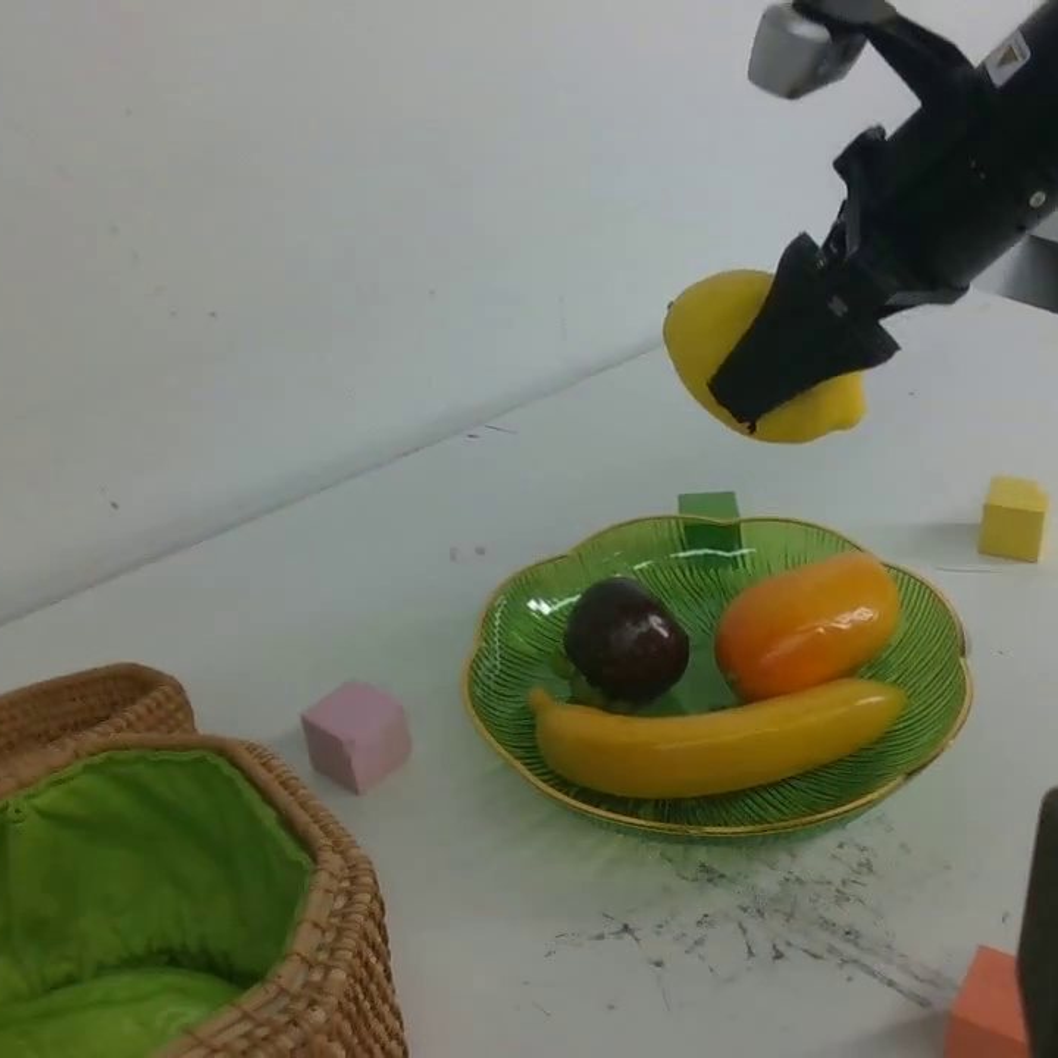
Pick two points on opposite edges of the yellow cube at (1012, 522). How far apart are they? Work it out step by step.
Actual size ~ 4.7 cm
Edge pixels: (1008, 557), (1019, 478)
Size in pixels = sqrt((1019 - 1008)**2 + (557 - 478)**2) = 80 px
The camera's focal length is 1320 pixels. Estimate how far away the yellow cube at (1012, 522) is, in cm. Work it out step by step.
Depth = focal length * actual size / size in pixels = 1320 * 4.7 / 80 = 77.5 cm
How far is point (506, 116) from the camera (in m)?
0.860
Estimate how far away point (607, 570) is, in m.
0.744
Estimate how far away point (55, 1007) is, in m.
0.461
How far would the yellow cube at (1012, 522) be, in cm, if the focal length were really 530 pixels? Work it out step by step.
Depth = focal length * actual size / size in pixels = 530 * 4.7 / 80 = 31.1 cm
